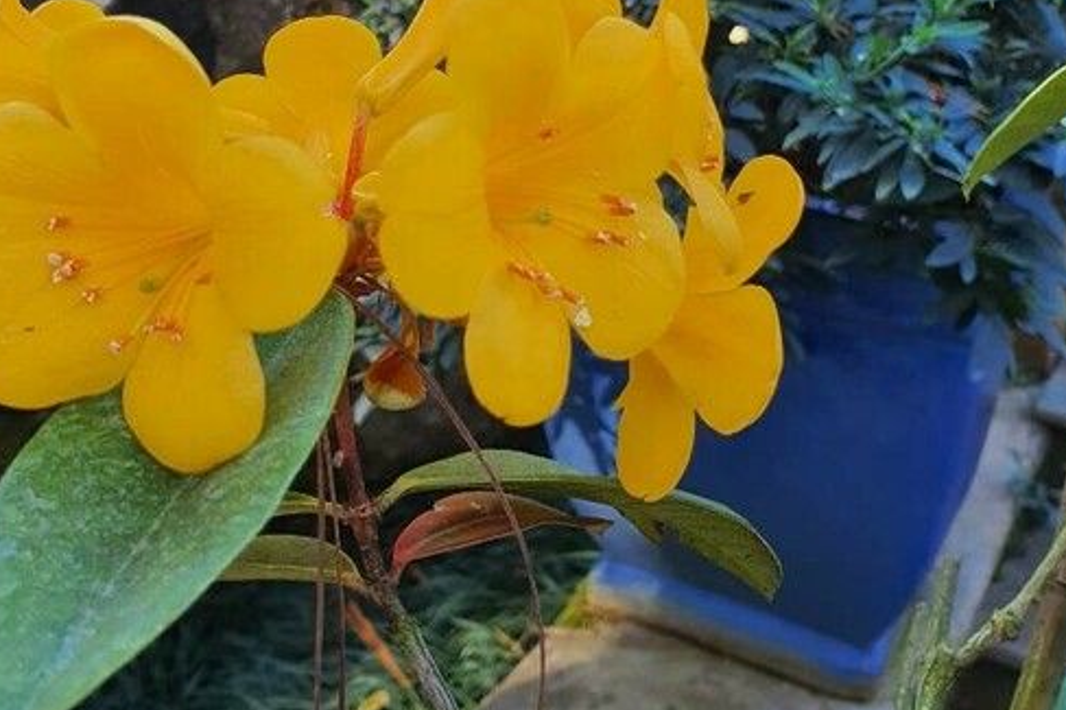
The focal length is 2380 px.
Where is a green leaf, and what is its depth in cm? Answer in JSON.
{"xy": [606, 490], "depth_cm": 43.1}
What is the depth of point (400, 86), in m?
0.404
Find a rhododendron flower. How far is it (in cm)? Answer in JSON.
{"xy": [129, 241], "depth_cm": 39.3}
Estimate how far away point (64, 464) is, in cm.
38.3
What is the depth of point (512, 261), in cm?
39.2
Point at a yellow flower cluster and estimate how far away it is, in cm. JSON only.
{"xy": [368, 182], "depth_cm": 39.1}
